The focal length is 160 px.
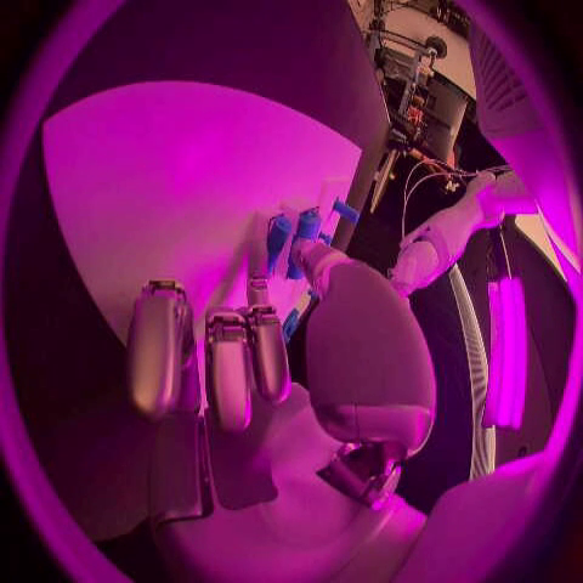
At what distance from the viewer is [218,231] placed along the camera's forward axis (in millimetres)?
100

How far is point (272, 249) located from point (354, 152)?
0.765ft

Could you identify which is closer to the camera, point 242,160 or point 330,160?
point 242,160

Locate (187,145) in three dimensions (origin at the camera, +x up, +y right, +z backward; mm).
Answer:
(55, -48, -57)

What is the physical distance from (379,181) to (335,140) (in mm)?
1751

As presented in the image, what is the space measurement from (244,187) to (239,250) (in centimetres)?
4.2

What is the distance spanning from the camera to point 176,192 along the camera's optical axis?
0.065m

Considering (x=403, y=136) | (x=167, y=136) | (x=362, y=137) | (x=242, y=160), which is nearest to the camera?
(x=167, y=136)

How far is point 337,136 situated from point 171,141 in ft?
0.628

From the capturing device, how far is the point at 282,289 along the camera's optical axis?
24.5 centimetres

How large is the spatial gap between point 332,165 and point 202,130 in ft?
0.590

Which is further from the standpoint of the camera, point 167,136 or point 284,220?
point 284,220

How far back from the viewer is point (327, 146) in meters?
0.158

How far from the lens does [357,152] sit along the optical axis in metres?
0.253

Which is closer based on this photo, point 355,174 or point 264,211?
point 264,211

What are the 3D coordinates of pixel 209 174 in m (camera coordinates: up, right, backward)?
(0.052, -0.043, -0.075)

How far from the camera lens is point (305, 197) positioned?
172mm

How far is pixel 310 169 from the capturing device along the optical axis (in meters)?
0.153

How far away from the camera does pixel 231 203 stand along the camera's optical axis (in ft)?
0.322

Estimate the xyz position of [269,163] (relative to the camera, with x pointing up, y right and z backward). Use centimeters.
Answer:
(7.6, -1.4, -10.7)

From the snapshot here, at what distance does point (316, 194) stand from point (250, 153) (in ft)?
0.392

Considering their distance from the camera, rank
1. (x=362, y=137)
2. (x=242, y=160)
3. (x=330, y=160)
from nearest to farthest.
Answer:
(x=242, y=160), (x=330, y=160), (x=362, y=137)

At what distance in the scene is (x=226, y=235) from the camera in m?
0.108
